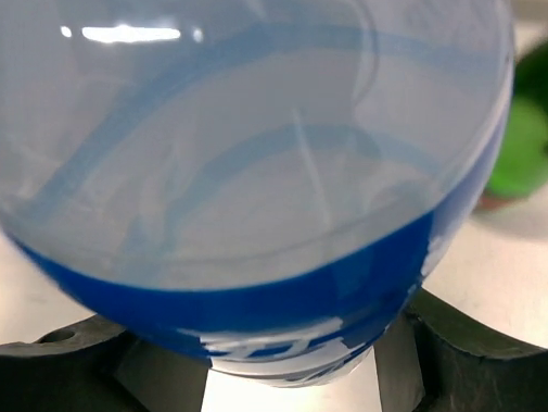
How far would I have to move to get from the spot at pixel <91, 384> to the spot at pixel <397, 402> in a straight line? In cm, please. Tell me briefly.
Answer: Around 6.4 cm.
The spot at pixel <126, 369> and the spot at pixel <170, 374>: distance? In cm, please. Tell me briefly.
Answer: 2.6 cm
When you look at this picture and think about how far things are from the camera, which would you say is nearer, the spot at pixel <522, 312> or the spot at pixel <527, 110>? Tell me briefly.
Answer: The closer one is the spot at pixel <527, 110>.
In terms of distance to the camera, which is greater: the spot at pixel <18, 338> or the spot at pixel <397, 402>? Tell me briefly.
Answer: The spot at pixel <18, 338> is more distant.
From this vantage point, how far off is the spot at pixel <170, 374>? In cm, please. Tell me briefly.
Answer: Estimated at 9.9 cm.
